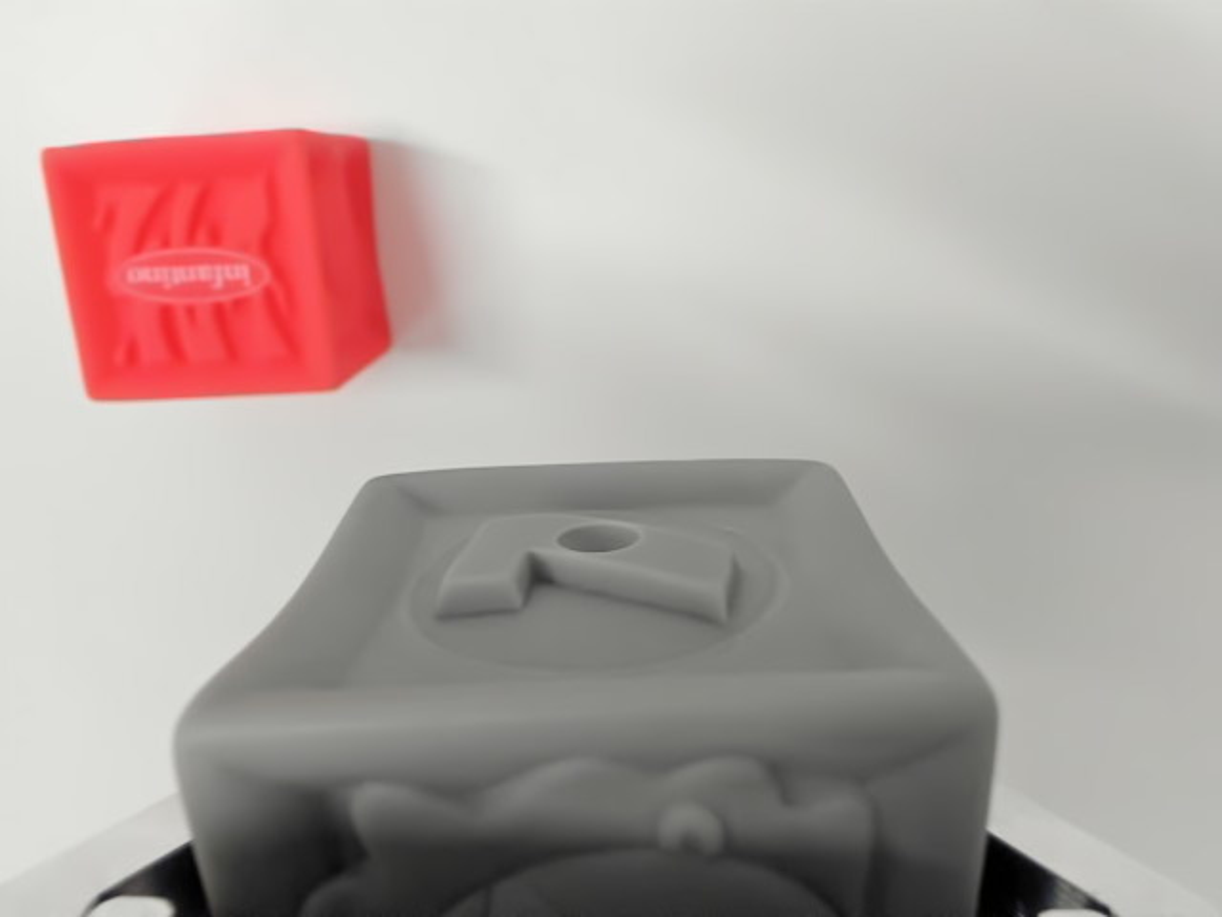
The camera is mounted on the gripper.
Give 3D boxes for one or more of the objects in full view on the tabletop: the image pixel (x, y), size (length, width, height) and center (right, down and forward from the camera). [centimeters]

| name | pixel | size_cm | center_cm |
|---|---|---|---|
| red rubber block | [220, 264] | [5.6, 5.3, 5.2] | [-8.6, -4.6, 23.0] |

